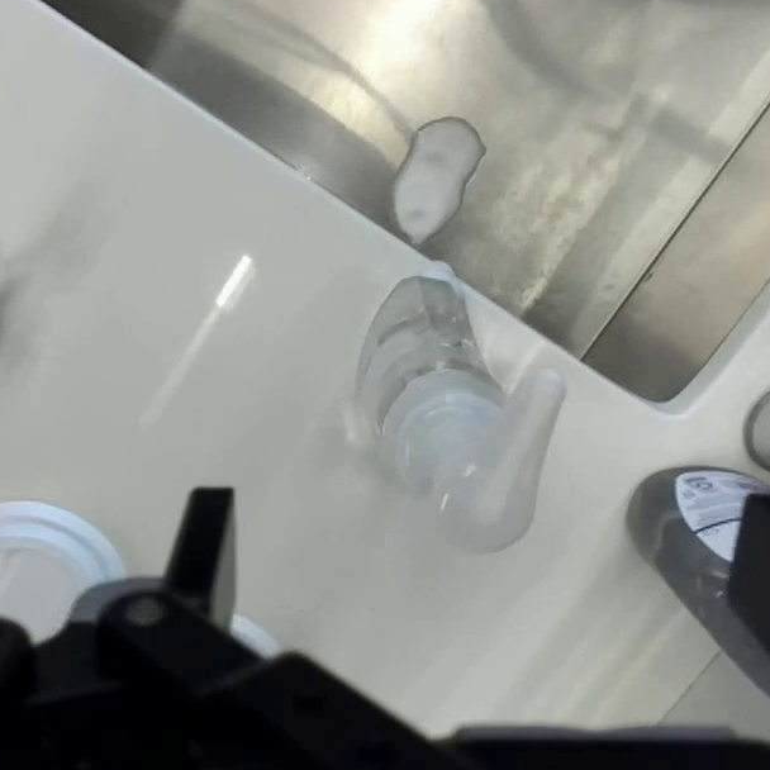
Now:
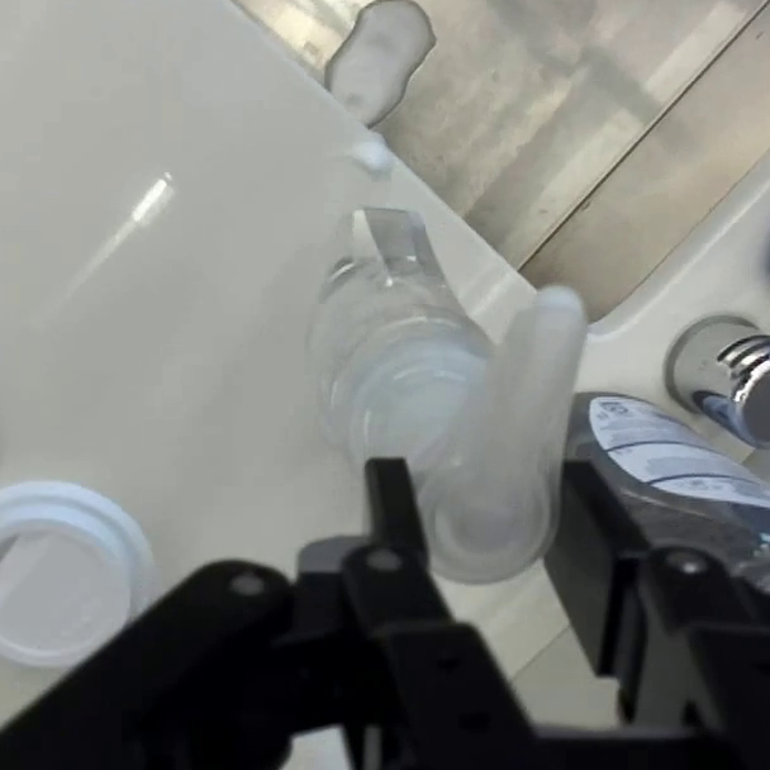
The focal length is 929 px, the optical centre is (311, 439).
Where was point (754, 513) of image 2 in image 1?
out of view
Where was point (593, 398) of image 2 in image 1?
[678, 474]
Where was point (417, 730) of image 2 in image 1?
on the gripper
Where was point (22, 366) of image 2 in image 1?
[156, 509]
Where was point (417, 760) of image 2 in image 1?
on the gripper
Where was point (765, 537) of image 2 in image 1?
out of view
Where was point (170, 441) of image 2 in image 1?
[292, 558]
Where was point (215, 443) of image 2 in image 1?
[333, 555]
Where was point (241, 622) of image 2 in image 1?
on the gripper
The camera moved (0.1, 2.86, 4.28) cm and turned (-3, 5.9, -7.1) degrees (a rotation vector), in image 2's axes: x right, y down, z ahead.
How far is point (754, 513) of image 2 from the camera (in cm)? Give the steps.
Match in image 1: out of view, so can't triangulate
Depth ≈ 28.4 cm
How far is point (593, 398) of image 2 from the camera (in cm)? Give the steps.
Match in image 1: (678, 474)
Lens distortion: small
With the camera's turn undone = (678, 474) rotated by (3, -5.9, 7.1) degrees = (567, 463)
Disparity in y = 463 - 398 = 65 px
Pixels from centre = 463 - 439 = 24 px
Depth = (focal length · move down - pixels from centre · move ahead) / disparity = (929 · 2.86 - 24 · 4.28) / 65 = (2656.94 - 102.72) / 65 = 2554.22 / 65 = 39.3 cm
